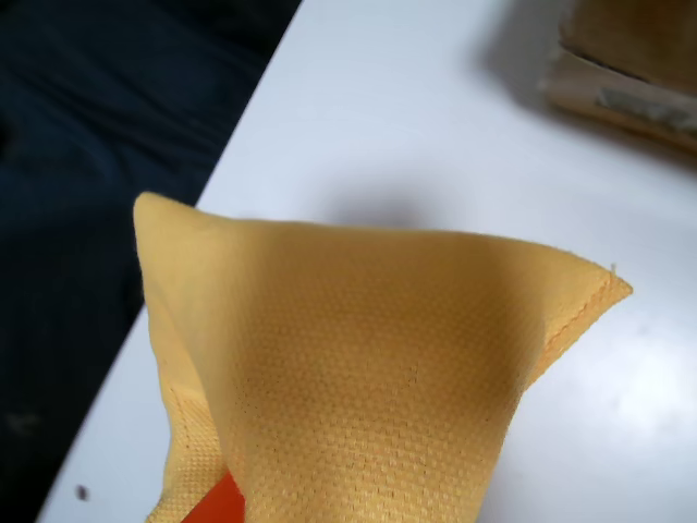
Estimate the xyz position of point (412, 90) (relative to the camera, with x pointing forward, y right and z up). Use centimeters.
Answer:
(16.9, 2.9, 7.8)

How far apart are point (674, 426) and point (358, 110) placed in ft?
0.576

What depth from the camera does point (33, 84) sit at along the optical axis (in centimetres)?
28.9

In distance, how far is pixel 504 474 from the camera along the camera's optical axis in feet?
0.479

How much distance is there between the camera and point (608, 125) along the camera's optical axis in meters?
0.141

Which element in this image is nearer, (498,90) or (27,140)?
(498,90)

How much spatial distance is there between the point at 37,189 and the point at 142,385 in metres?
0.200

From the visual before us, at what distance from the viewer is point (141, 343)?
22.5 cm

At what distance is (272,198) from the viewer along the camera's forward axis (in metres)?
0.193

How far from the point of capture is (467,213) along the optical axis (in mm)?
158

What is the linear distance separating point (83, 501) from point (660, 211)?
0.341 m

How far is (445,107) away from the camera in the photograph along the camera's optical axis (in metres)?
0.163

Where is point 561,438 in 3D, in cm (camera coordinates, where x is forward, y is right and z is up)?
(14.0, 8.0, -6.3)

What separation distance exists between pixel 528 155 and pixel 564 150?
0.013 metres

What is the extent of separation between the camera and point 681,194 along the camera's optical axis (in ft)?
0.436

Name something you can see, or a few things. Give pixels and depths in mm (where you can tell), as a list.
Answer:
- table (414,131): 168 mm
- bag (359,372)

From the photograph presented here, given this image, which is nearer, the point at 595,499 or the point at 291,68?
the point at 595,499

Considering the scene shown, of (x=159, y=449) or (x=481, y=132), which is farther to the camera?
(x=159, y=449)
